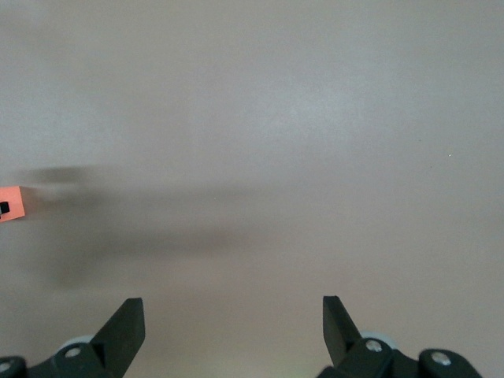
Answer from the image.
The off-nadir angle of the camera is 8°.
